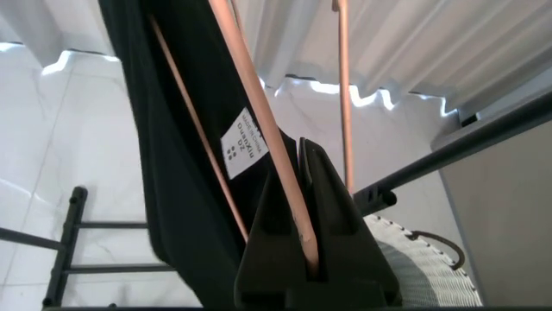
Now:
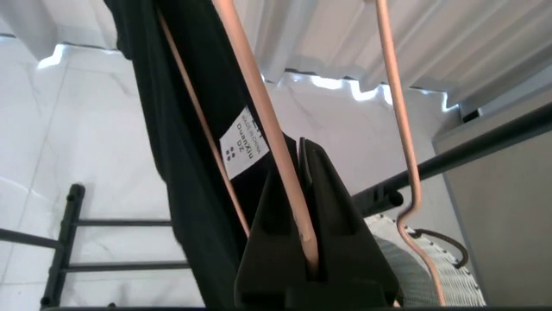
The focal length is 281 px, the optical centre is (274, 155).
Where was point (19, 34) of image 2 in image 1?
[25, 41]
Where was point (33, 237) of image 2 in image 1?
[36, 238]
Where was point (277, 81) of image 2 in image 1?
[277, 87]
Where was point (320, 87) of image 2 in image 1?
[319, 92]
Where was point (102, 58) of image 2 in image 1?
[105, 64]
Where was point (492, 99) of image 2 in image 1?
[490, 104]
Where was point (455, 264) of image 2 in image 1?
[452, 266]
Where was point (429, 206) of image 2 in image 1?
[427, 208]
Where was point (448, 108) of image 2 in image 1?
[446, 113]
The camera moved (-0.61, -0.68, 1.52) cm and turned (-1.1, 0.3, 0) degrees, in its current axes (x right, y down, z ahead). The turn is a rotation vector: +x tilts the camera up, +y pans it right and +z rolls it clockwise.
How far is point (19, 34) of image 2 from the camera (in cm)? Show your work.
Match in image 1: (25, 41)
Lens distortion: small
Without the rotation = (25, 41) rotated by (1.1, -0.3, 0) degrees = (20, 34)
Parallax in x = 20 − 19 = 1 px, too small to triangulate
Depth ≈ 97.4 cm
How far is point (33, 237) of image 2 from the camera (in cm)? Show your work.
Match in image 1: (36, 238)
Lens distortion: small
Without the rotation = (36, 238) rotated by (1.1, -0.3, 0) degrees = (35, 233)
Parallax in y = 233 − 237 = -4 px, too small to triangulate
Depth ≈ 73.4 cm
